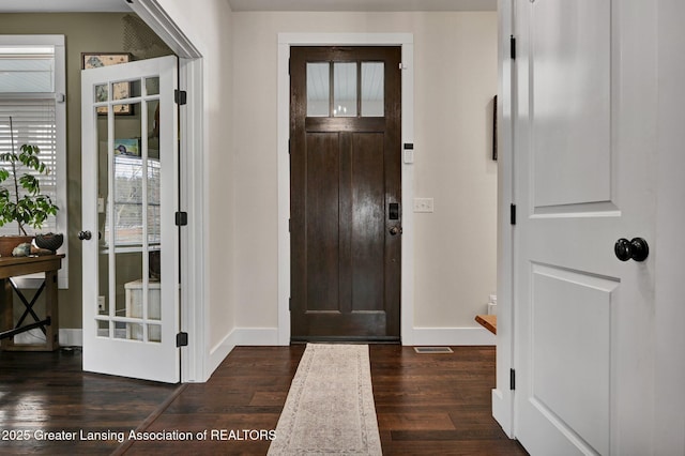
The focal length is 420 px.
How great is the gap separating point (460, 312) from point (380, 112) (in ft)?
5.69

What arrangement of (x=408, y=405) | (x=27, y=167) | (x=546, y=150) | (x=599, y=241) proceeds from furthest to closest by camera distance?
(x=27, y=167) > (x=408, y=405) > (x=546, y=150) > (x=599, y=241)

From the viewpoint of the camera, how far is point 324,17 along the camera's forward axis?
339cm

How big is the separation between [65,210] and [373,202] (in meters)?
2.47

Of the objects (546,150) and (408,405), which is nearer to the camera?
(546,150)

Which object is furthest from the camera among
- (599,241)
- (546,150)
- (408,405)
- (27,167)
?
(27,167)

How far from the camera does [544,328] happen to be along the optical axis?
63.3 inches

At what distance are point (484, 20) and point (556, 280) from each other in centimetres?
265

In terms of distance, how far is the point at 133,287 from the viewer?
2.68m

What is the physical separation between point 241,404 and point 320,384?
0.48 metres

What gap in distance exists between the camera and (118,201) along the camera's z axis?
2.73 metres

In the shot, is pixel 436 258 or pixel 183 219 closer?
pixel 183 219

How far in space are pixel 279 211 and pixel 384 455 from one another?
6.85 feet

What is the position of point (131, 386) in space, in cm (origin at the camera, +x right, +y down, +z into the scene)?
(-127, 95, 253)

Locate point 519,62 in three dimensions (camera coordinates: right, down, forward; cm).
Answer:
(77, -72, 183)

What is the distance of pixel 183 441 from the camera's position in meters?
1.87

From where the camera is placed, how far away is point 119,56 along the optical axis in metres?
3.34

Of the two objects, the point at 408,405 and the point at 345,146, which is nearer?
the point at 408,405

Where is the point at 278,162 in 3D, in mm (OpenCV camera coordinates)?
(-513, -530, 3398)

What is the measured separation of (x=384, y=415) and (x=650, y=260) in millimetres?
1486

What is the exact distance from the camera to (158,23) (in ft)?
6.73

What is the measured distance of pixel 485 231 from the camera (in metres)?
3.41

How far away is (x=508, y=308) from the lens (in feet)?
6.23
